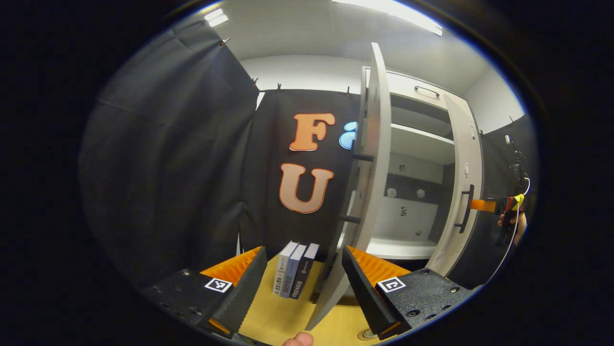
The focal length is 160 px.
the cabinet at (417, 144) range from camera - 50.1 cm
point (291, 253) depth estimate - 49.9 cm
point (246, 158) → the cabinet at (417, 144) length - 90.9 cm
